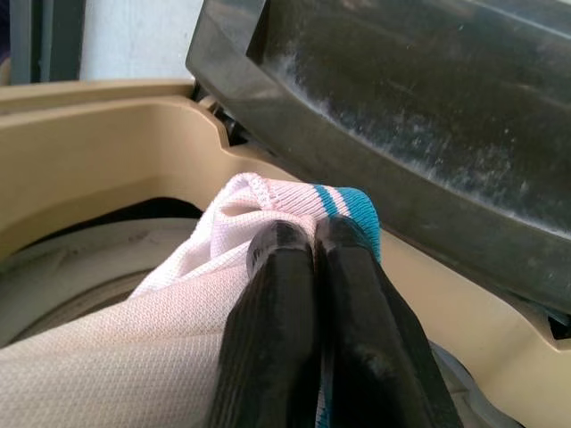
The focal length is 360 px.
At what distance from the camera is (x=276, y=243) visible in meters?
0.077

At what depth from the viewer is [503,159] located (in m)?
0.260

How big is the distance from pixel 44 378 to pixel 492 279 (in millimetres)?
274

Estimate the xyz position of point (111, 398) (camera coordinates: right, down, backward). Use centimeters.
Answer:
(-3.3, 3.6, -6.8)

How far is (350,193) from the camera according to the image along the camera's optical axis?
112mm

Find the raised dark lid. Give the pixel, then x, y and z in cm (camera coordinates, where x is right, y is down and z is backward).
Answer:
[401, 99], at (8.9, -8.4, -27.7)

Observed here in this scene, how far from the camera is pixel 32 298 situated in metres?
0.274

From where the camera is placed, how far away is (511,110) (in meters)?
0.248

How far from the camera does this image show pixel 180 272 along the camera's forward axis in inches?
4.21

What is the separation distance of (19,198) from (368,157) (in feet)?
0.791

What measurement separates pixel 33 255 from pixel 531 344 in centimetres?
37.7

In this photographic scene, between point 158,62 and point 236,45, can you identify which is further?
point 158,62

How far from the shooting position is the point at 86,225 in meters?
0.297

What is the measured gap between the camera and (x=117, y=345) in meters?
0.075

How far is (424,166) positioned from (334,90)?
0.310ft

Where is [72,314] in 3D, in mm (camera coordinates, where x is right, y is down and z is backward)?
(-170, 84, -286)

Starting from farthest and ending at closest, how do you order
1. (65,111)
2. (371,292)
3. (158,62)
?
(158,62) → (65,111) → (371,292)

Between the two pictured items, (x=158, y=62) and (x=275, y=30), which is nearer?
(x=275, y=30)
